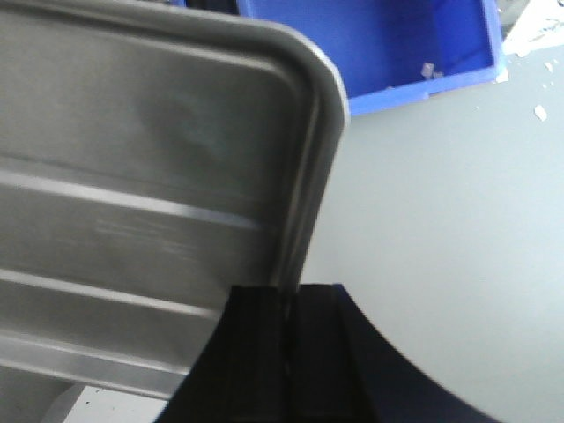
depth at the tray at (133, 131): 11.6 cm.
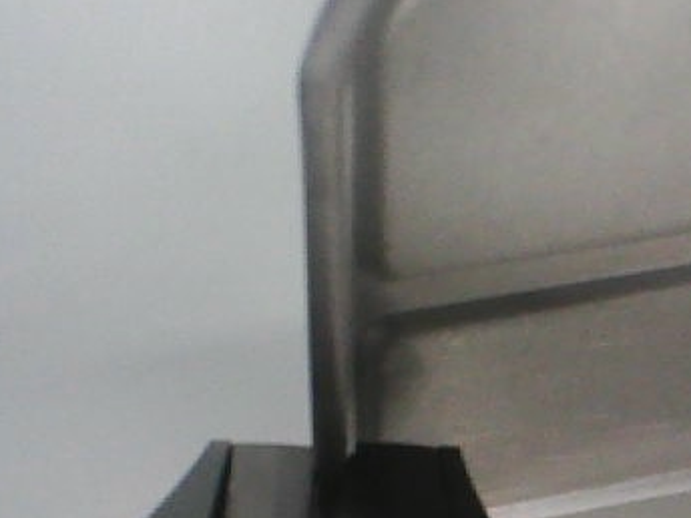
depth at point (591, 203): 15.6 cm.
